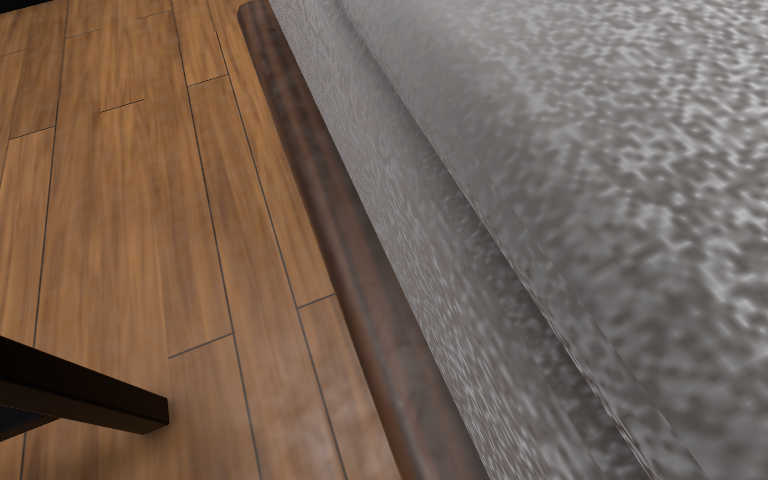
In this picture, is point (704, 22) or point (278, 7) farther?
point (278, 7)

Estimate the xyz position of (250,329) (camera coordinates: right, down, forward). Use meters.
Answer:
(-0.264, 0.177, 0.796)

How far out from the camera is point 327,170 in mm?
601

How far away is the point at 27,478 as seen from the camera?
2.242 ft

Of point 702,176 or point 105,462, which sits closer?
point 702,176

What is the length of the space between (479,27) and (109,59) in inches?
63.61

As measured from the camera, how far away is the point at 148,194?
1.010m

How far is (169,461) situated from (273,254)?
0.417m

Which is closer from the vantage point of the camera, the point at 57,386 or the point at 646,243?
the point at 646,243

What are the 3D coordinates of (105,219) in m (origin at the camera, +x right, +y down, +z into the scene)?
(-0.677, -0.050, 0.977)

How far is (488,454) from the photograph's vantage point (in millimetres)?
296

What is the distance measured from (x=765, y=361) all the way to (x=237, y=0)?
1.795m

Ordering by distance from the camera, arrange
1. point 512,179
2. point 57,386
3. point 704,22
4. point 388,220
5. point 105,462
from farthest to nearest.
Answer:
point 105,462 → point 57,386 → point 388,220 → point 704,22 → point 512,179

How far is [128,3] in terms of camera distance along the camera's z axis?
155.0 cm

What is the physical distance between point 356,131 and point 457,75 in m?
0.198

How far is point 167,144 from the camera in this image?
43.46 inches

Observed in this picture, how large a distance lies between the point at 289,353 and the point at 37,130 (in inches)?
42.49

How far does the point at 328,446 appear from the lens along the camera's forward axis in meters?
0.673

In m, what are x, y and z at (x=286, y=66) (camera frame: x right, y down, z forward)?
(-0.181, -0.323, 0.748)

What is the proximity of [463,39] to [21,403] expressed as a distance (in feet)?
2.048

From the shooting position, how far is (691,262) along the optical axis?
0.333 feet

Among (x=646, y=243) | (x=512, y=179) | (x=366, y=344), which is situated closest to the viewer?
(x=646, y=243)

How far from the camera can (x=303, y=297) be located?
824 mm
